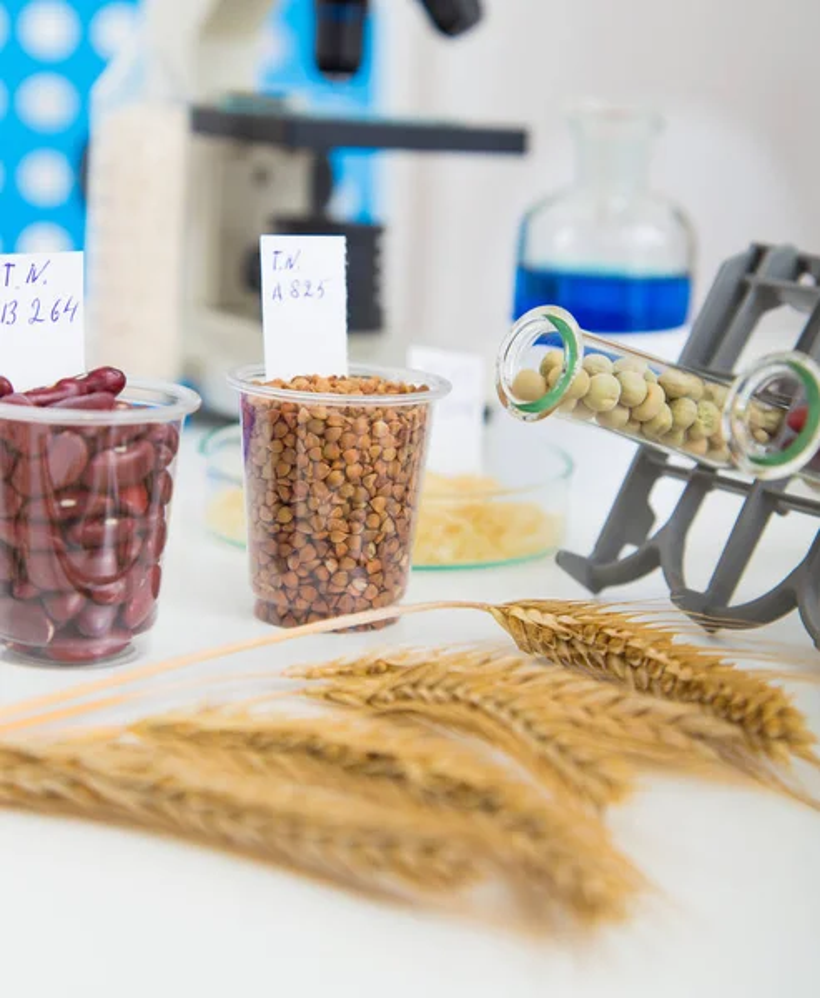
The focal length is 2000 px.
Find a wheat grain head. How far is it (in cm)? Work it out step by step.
Location: (659, 667)
Edges: (489, 607), (812, 734)
Apparent span = √((812 − 489)² + (734 − 607)²) = 347 px
True span ≈ 6.9 cm
Depth = focal length × true span / apparent span = 2000 × 6.9 / 347 = 39.8 cm
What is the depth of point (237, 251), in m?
0.735
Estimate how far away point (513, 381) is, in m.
0.414
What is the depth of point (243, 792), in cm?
34.6
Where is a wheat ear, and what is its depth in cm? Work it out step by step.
Location: (418, 784)
Edges: (148, 719), (637, 879)
Apparent span = √((637 − 148)² + (879 − 719)²) = 515 px
True span ≈ 9.0 cm
Depth = focal length × true span / apparent span = 2000 × 9.0 / 515 = 35.0 cm
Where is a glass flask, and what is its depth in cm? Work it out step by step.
Location: (609, 233)
Edges: (607, 333), (609, 107)
Apparent span = √((609 − 607)² + (333 − 107)²) = 226 px
True span ≈ 7.3 cm
Depth = focal length × true span / apparent span = 2000 × 7.3 / 226 = 64.6 cm
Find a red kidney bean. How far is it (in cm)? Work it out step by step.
Location: (79, 386)
Edges: (27, 398), (123, 376)
Apparent span = √((123 − 27)² + (398 − 376)²) = 98 px
True span ≈ 2.1 cm
Depth = focal length × true span / apparent span = 2000 × 2.1 / 98 = 42.9 cm
